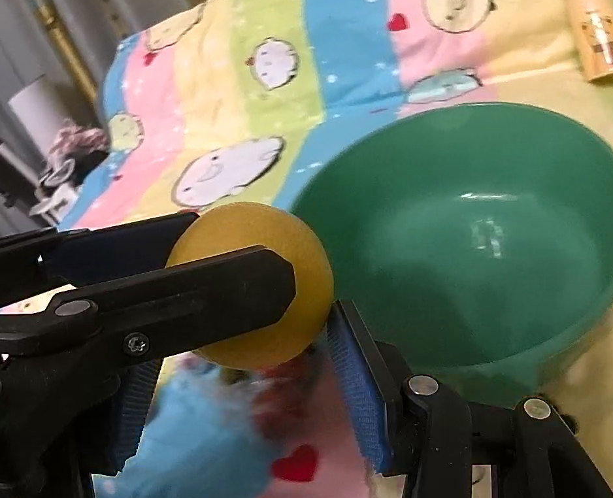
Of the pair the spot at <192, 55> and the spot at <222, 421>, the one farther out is the spot at <192, 55>.
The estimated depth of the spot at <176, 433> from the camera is 9.9 in.
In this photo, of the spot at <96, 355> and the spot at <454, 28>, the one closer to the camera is the spot at <96, 355>.
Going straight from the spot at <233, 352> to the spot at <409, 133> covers 9.1 in.
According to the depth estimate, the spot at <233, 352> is 4.0 in from the camera.
